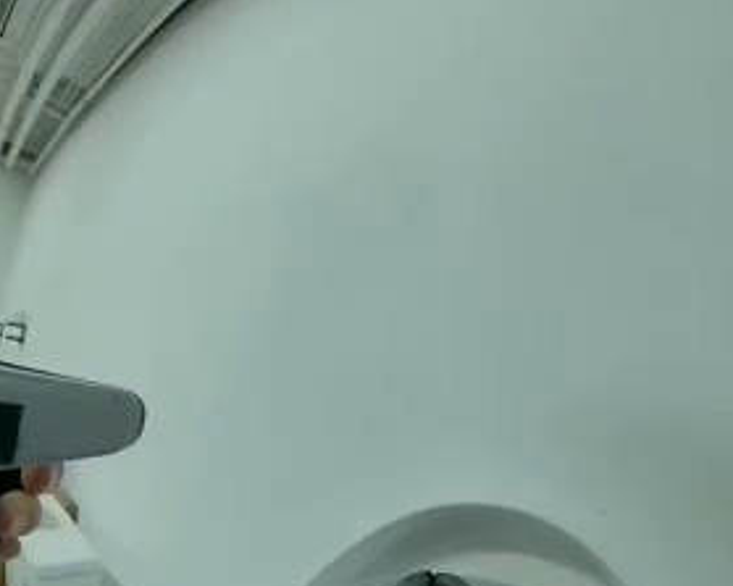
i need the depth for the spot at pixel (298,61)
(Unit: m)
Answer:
That's 0.783 metres.
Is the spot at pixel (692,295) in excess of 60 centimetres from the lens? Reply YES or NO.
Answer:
NO
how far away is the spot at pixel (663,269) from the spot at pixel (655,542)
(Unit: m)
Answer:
That's roughly 0.222 metres.
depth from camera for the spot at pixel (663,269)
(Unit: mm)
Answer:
Estimated at 276 millimetres.
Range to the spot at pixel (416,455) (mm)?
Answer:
That's 348 millimetres.
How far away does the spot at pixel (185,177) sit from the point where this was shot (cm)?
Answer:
Its depth is about 90.7 centimetres.
